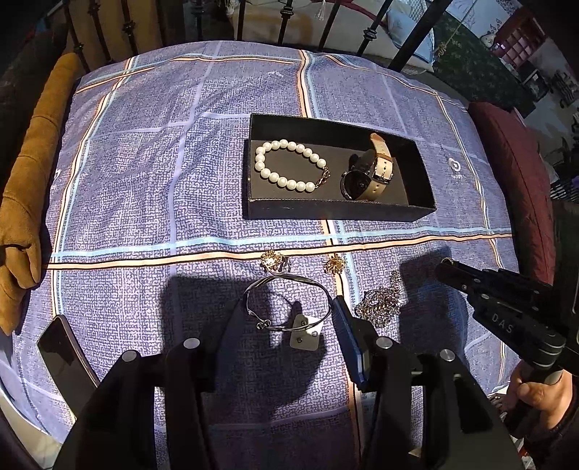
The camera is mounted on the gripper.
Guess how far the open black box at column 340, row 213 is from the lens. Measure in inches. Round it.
8
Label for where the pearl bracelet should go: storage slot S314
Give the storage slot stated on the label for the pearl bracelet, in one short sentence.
The pearl bracelet should go in storage slot S314.
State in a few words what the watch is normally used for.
Telling the time
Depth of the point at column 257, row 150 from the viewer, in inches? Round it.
9
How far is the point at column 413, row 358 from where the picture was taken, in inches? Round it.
3
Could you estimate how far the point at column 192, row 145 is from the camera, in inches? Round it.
8
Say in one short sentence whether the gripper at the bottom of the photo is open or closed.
The gripper is open.
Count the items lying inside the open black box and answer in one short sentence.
There are two items inside the black box.
